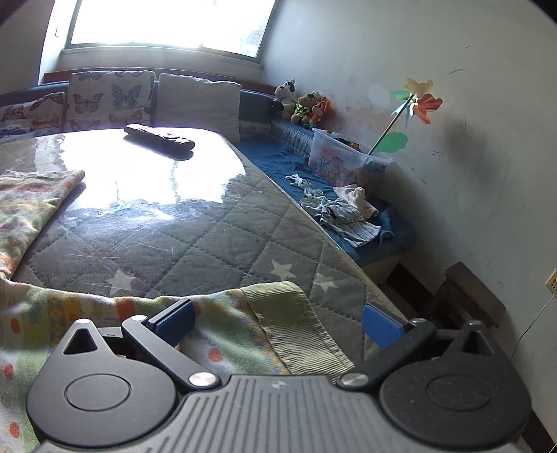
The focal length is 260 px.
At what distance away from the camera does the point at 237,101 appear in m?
1.677

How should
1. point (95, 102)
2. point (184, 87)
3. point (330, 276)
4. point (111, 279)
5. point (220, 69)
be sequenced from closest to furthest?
1. point (111, 279)
2. point (330, 276)
3. point (95, 102)
4. point (184, 87)
5. point (220, 69)

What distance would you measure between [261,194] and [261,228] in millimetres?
82

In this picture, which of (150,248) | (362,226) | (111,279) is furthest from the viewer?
(362,226)

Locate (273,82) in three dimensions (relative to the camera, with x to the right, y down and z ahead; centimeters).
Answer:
(-4.9, -157.8, 223.0)

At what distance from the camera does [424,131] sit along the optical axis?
3.768 ft

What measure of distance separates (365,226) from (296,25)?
2.153 meters

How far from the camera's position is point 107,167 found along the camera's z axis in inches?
11.48

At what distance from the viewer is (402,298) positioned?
4.392 ft

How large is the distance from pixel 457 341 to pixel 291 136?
1839 mm

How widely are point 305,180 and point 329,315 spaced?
1.210 metres

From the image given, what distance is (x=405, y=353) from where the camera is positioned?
0.215 ft

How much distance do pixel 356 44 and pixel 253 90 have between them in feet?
3.382

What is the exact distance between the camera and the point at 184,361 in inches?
2.51

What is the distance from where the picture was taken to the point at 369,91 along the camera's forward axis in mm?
1392

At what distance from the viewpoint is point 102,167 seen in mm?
288

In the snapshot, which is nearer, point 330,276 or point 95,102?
point 330,276

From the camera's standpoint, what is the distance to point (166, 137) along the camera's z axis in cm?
39.3

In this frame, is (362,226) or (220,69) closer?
(362,226)

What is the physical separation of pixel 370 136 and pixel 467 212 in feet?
2.486

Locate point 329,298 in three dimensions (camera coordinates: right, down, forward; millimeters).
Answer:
(42, 46, 208)

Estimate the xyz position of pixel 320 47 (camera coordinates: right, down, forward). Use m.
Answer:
(0.346, -1.588, 1.662)
